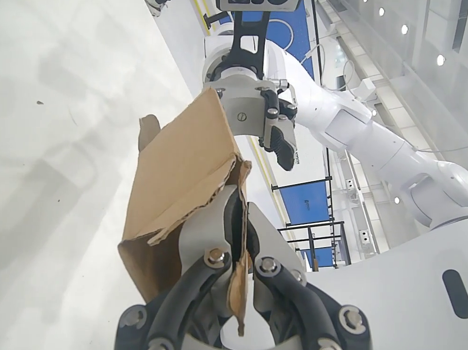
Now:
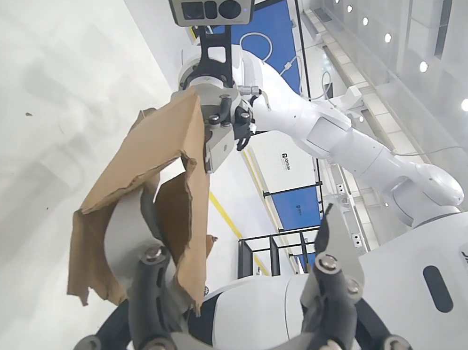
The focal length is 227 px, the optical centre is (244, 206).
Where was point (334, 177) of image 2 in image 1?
[343, 172]
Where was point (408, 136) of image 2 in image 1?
[422, 132]
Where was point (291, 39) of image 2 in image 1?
[306, 28]
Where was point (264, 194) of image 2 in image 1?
[272, 188]
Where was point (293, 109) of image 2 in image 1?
[314, 101]
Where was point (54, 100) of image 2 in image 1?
[69, 92]
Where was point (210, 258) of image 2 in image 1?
hidden
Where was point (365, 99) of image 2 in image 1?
[378, 92]
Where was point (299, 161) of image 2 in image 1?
[309, 155]
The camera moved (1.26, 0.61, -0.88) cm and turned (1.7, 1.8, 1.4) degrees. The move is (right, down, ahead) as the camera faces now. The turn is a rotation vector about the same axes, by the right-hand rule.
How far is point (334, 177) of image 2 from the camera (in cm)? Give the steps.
Same point in image 1: (343, 172)
Lens distortion: small
Corrected for the turn = (343, 172) rotated by (-1.7, -1.8, -1.4) degrees = (333, 177)
Disparity in x = 333 - 334 = -1 px, too small to triangulate
Depth ≈ 519.0 cm
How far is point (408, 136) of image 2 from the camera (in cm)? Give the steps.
Same point in image 1: (422, 132)
Lens distortion: too large to triangulate
Depth ≈ 471.8 cm
